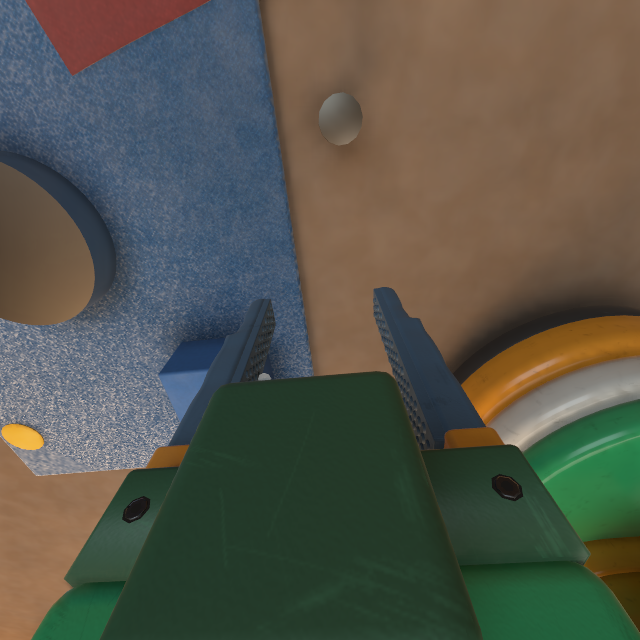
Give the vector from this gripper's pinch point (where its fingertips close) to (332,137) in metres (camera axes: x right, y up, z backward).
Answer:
(0.011, 0.177, -0.134)

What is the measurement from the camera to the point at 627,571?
37.0 cm

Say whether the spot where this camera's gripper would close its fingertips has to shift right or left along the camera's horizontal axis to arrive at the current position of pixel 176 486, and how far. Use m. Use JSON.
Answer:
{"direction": "left", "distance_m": 0.019}

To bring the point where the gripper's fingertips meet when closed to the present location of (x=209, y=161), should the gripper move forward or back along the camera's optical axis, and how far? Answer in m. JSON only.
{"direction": "forward", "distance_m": 0.174}

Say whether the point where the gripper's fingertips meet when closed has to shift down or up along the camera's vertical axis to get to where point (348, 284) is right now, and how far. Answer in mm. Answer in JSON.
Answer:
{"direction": "up", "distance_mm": 44}

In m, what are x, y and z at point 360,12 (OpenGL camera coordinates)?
(0.040, 0.302, -0.294)

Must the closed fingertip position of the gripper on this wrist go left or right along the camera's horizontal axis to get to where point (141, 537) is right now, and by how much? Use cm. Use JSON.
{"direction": "left", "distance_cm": 3.2}

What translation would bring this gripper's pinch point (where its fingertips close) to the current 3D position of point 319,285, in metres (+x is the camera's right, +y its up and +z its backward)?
(-0.002, 0.042, -0.264)

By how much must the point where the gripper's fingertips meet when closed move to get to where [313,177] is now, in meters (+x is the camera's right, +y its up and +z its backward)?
(-0.010, 0.166, -0.196)

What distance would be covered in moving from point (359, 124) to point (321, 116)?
38mm

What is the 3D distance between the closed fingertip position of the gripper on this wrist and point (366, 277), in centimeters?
27.2

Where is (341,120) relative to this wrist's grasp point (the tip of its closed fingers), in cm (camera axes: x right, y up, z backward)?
(1.9, 18.8, -12.5)

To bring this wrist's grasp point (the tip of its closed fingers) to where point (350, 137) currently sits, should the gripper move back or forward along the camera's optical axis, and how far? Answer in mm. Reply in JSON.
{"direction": "forward", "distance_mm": 135}

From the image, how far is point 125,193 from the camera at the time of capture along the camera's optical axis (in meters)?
0.358

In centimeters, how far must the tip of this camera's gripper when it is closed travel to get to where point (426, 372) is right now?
8.3

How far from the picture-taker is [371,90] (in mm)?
324

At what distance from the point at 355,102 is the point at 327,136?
0.039 metres

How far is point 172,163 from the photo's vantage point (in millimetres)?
343

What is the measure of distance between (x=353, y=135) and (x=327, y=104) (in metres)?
0.037

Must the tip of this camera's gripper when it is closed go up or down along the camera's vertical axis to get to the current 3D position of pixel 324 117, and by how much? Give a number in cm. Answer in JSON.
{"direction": "up", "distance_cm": 19.1}
